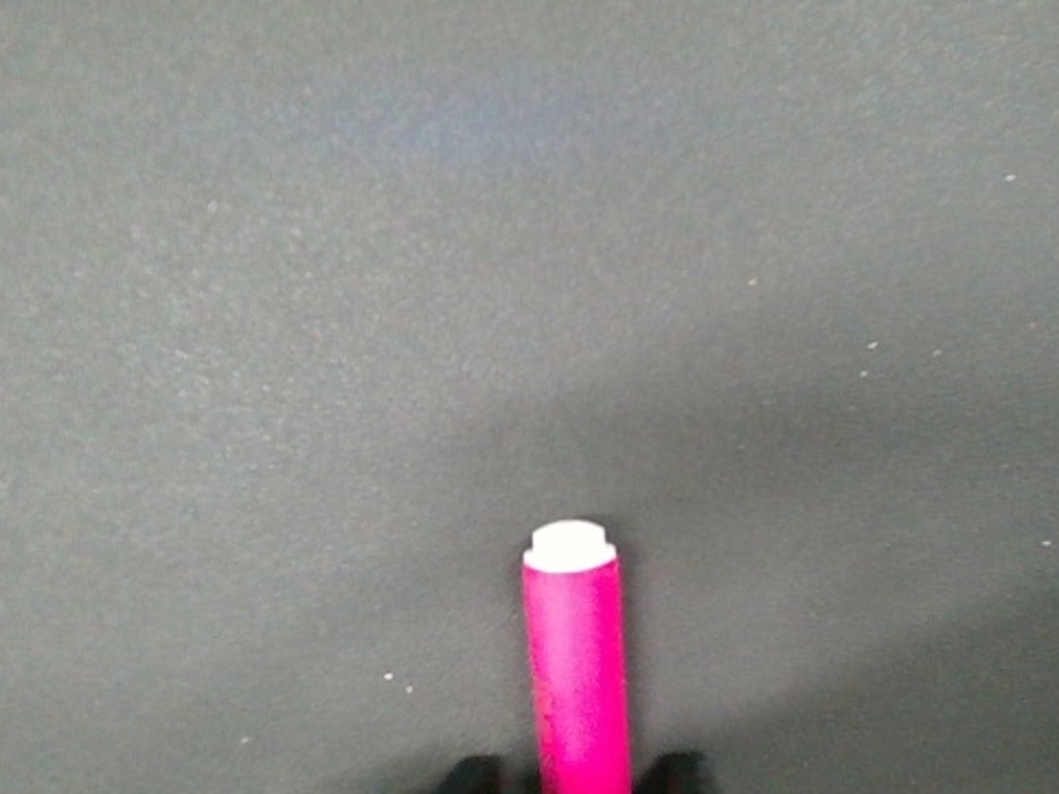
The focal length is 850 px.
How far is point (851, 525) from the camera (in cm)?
15.0
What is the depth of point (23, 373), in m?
0.139
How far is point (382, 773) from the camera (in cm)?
15.3
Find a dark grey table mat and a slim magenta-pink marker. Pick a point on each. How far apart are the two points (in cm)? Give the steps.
Dark grey table mat: pixel (915, 310), depth ≈ 14.5 cm
Slim magenta-pink marker: pixel (577, 727), depth ≈ 14.4 cm
Offset in the image plane ≈ 9.1 cm
Depth offset = 14.5 − 14.4 = 0.1 cm
Straight-line distance = √(offset in the image plane² + depth offset²) = √(9.1² + 0.1²) = 9.1 cm
